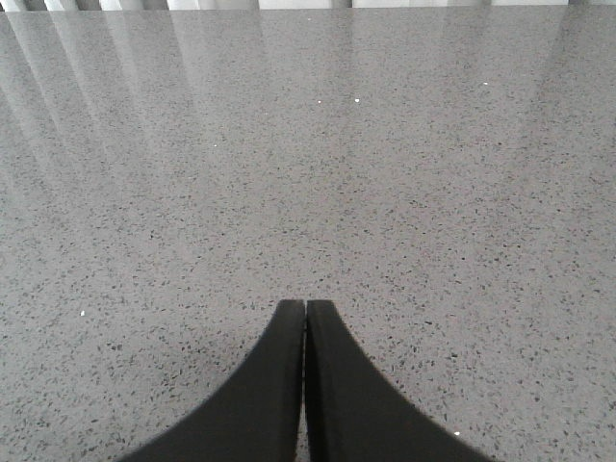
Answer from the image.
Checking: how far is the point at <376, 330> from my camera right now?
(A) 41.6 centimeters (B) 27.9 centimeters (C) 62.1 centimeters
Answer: (B)
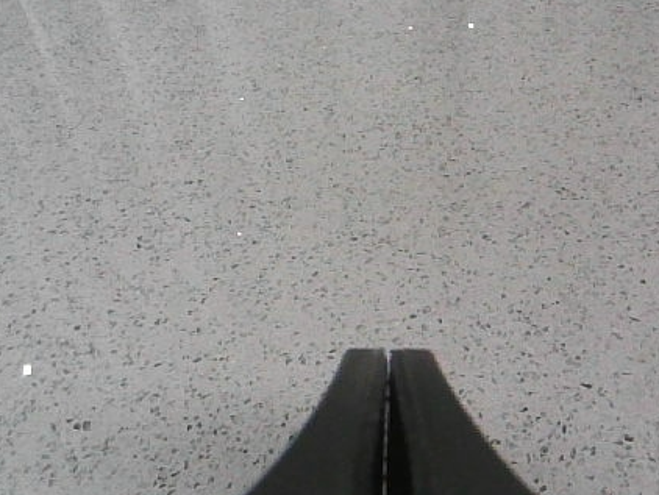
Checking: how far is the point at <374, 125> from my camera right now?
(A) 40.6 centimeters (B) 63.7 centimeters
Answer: (A)
